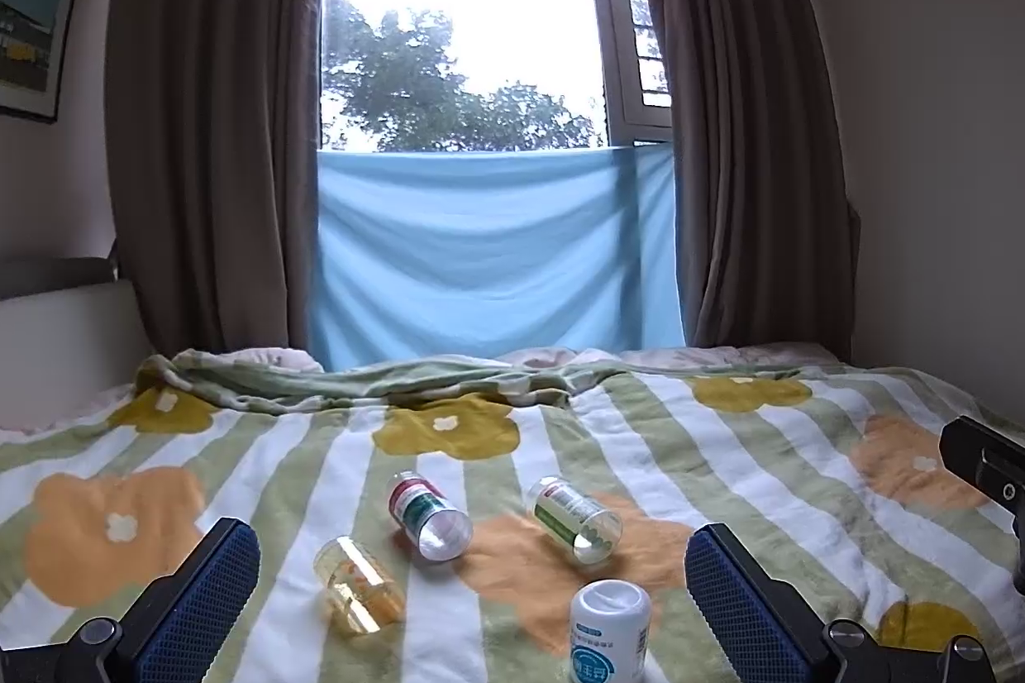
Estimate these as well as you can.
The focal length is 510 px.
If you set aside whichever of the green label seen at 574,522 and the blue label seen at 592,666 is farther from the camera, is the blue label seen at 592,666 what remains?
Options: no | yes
yes
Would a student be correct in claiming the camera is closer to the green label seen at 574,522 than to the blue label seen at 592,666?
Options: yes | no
no
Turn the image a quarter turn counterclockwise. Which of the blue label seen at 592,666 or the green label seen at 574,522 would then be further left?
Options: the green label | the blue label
the green label
